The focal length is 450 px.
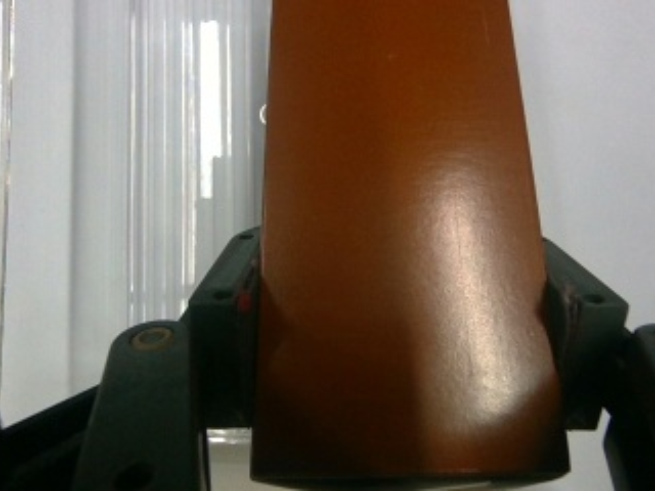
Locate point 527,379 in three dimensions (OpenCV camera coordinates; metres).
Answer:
(0.035, 0.024, 0.077)

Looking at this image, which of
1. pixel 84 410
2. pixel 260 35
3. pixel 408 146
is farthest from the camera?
pixel 260 35

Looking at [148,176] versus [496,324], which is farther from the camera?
[148,176]

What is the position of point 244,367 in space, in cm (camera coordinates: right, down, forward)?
(-1.4, 2.1, 7.8)

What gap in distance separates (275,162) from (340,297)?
0.103 ft

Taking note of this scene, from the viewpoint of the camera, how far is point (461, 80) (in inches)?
3.76

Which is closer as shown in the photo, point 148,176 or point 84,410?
point 84,410

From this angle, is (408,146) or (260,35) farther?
(260,35)

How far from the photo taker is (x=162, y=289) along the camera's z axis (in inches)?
8.73

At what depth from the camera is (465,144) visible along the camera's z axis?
91 mm

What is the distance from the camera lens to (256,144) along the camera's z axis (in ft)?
0.722

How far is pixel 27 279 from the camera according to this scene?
233 mm

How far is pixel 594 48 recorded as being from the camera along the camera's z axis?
201 mm

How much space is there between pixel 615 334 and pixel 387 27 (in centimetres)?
7.9

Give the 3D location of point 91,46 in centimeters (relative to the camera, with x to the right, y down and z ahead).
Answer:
(-12.4, -10.5, 23.8)

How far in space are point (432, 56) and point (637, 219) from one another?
0.152 meters

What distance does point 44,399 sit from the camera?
22.7 cm

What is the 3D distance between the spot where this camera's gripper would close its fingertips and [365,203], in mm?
26

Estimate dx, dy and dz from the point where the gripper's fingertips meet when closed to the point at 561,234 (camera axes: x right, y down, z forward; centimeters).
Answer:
(9.2, -0.7, 8.5)

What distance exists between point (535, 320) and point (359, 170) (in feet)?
0.146

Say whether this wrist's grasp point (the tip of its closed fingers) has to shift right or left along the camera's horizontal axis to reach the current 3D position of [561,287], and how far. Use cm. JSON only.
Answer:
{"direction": "right", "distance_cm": 2.8}

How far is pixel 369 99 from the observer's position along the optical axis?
0.313 feet

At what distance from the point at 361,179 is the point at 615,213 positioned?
16.1 centimetres

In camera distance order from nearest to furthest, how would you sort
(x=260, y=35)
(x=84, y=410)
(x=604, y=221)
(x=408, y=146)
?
(x=84, y=410), (x=408, y=146), (x=604, y=221), (x=260, y=35)

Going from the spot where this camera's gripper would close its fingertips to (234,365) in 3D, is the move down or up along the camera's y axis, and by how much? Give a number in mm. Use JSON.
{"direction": "down", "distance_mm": 18}

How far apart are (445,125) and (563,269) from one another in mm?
38

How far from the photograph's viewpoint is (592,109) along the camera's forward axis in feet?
0.652
